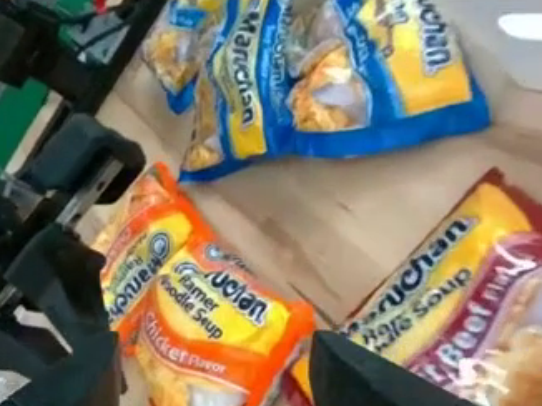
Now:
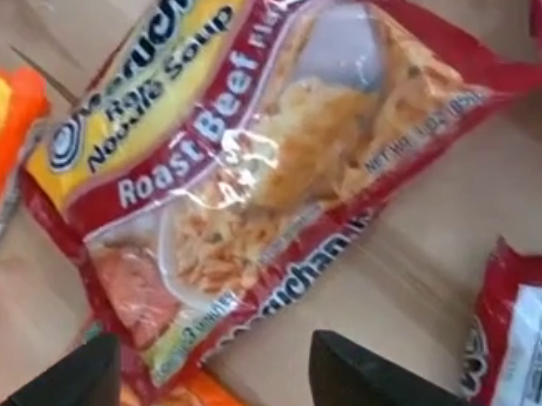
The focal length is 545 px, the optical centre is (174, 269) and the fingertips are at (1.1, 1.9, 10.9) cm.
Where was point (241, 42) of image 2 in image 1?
[478, 295]
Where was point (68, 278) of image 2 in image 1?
out of view
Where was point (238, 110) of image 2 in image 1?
[475, 345]
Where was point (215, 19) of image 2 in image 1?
[456, 277]
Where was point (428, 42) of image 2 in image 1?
out of view
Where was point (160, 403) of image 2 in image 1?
out of view
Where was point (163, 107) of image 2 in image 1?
[411, 337]
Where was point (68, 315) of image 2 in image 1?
out of view
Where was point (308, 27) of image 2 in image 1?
[535, 288]
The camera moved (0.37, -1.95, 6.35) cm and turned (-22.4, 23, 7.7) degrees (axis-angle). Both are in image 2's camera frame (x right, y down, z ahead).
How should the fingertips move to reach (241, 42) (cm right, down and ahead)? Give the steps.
Same point in image 1: (478, 295)
Lens distortion: small, but there's too little parallax to triangulate reliably
Estimated depth: about 15.6 cm
Right of the camera = (x - centre x) * depth / focal length = (241 - 174) * 15.6 / 545 = 1.9 cm
Down from the camera = (y - centre y) * depth / focal length = (42 - 269) * 15.6 / 545 = -6.5 cm
From the fingertips = (right, down, depth) - fingertips = (1.9, -6.5, 15.6) - (1.1, 1.9, 10.9) = (0.8, -8.4, 4.7) cm
Between the fingers? no
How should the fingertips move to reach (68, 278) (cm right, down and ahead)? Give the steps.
Same point in image 1: out of view, so can't triangulate
Estimated depth: about 23.5 cm
Right of the camera = (x - centre x) * depth / focal length = (68 - 174) * 23.5 / 545 = -4.6 cm
Down from the camera = (y - centre y) * depth / focal length = (278 - 269) * 23.5 / 545 = 0.4 cm
From the fingertips = (right, down, depth) - fingertips = (-4.6, 0.4, 23.5) - (1.1, 1.9, 10.9) = (-5.7, -1.5, 12.6) cm
Between the fingers? no
